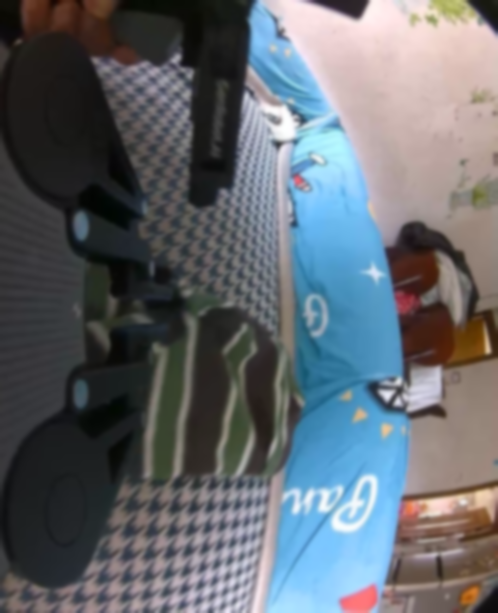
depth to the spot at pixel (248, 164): 45.9 cm
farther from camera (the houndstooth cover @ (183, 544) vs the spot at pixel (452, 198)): The spot at pixel (452, 198)
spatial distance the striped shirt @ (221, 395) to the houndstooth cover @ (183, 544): 15.4 cm
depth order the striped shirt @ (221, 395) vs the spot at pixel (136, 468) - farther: The striped shirt @ (221, 395)
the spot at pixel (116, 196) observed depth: 6.9 cm
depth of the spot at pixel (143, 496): 18.4 cm
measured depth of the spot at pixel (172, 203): 28.7 cm
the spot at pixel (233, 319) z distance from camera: 26.9 cm
